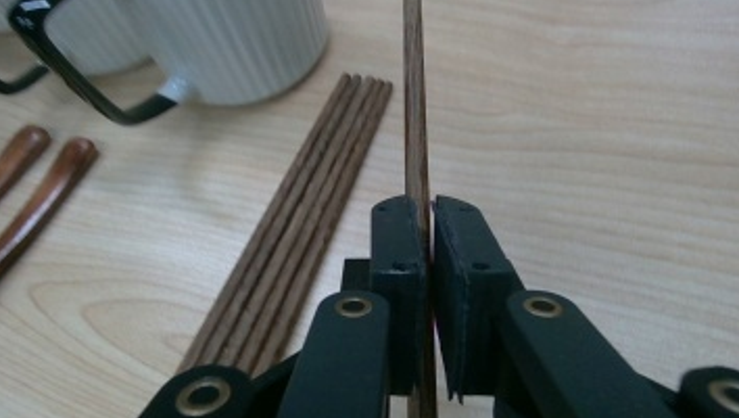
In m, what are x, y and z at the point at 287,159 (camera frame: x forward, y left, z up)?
(0.202, 0.036, 0.022)

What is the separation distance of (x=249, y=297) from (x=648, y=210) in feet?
0.498

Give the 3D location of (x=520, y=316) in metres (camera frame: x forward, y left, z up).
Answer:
(0.067, -0.023, -0.016)

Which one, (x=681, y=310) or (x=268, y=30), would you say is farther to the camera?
(x=268, y=30)

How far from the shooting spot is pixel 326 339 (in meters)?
0.062

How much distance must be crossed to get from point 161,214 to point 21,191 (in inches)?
3.02

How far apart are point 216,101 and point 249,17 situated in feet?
0.160

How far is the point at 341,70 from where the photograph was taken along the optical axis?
8.86 inches

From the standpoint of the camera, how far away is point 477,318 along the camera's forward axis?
75mm

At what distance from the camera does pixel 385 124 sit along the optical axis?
20.4 cm

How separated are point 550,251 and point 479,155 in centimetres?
5.0

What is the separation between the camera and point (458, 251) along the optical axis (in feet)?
0.264

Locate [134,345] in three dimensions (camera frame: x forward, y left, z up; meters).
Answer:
(0.169, 0.086, -0.050)

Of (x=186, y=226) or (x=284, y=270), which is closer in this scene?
(x=284, y=270)

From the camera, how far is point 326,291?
168mm

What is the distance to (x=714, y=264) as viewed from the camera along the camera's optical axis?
0.502ft

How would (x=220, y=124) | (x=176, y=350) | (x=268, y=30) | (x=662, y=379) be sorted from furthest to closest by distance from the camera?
(x=220, y=124)
(x=268, y=30)
(x=176, y=350)
(x=662, y=379)

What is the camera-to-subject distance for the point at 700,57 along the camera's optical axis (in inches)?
7.81

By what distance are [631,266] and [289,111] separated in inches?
6.21

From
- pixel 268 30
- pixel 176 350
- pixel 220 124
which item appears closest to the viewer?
pixel 176 350

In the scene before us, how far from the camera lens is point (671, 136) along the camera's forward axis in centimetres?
18.0

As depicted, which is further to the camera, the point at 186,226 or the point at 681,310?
the point at 186,226

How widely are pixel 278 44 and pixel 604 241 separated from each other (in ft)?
0.504
